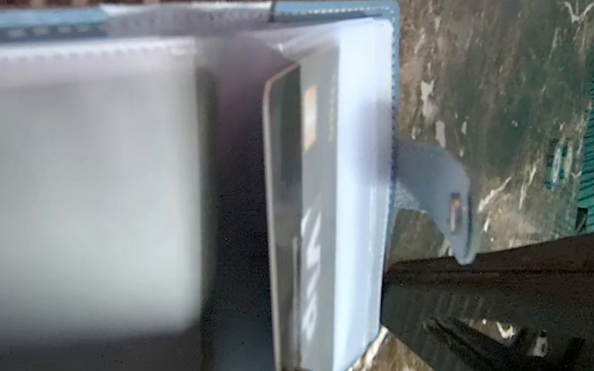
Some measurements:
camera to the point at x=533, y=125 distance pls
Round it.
approx. 34 cm
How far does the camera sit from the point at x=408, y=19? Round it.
approx. 16 cm
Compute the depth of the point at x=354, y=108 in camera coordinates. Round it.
approx. 13 cm
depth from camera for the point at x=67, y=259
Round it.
approx. 8 cm
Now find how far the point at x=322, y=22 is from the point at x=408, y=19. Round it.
approx. 5 cm
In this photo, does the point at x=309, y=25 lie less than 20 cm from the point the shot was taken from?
yes
